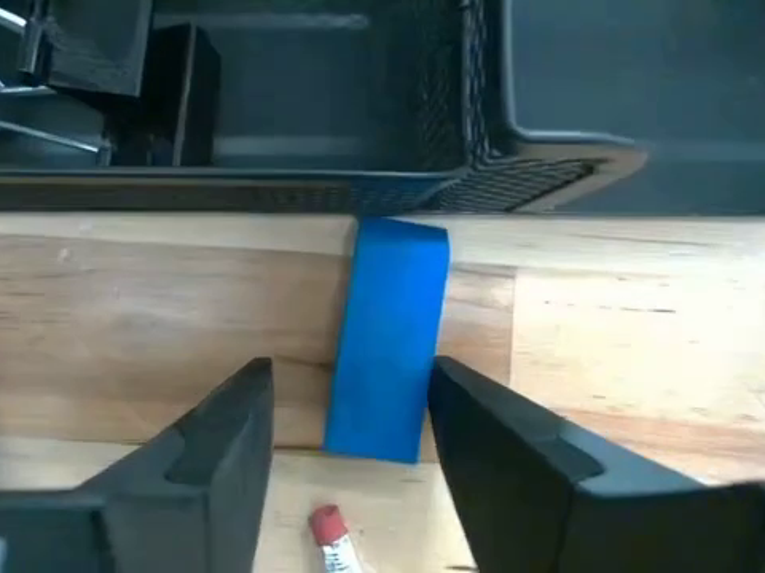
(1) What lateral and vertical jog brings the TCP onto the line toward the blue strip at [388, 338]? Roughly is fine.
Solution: right by 1 centimeter and up by 1 centimeter
